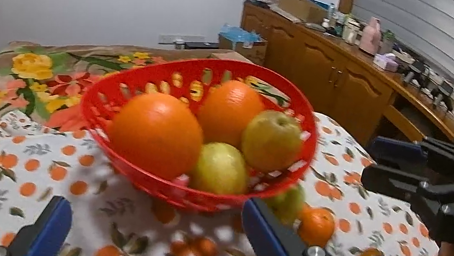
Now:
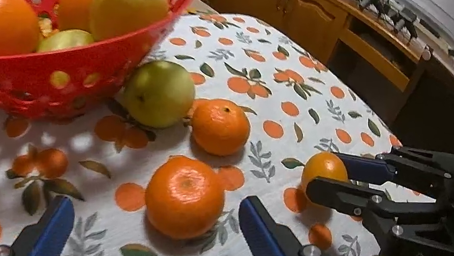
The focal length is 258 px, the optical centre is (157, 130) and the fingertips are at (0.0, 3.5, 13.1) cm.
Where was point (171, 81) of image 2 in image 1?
[296, 199]
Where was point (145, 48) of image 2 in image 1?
[289, 181]
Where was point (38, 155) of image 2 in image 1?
[192, 242]
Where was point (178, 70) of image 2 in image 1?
[300, 190]
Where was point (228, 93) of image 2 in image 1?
[316, 196]
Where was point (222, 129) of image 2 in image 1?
[321, 231]
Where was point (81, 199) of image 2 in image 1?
out of view
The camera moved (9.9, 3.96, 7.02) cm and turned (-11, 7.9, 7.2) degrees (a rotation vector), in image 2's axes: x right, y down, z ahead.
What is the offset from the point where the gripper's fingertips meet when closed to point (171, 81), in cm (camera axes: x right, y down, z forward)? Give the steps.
Match in image 1: (296, 199)
Lens distortion: too large to triangulate
Depth by eye ≈ 17.1 cm
Right of the camera = (x − centre x) × depth / focal length = (171 − 157) × 17.1 / 258 = 0.9 cm
Down from the camera = (y − centre y) × depth / focal length = (81 − 130) × 17.1 / 258 = -3.2 cm
From the fingertips = (right, down, depth) − fingertips = (0.9, -3.2, 17.1) − (0.0, 3.5, 13.1) = (0.9, -6.7, 4.0) cm
If I closed now, would that point be between the fingertips? no
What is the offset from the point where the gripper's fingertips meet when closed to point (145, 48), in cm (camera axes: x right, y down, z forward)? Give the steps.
Match in image 1: (289, 181)
Lens distortion: too large to triangulate
Depth by eye ≈ 15.1 cm
Right of the camera ≈ -0.8 cm
Down from the camera ≈ -5.0 cm
From the fingertips = (right, down, depth) − fingertips = (-0.8, -5.0, 15.1) − (0.0, 3.5, 13.1) = (-0.8, -8.5, 2.0) cm
If I closed now, would that point be between the fingertips? no
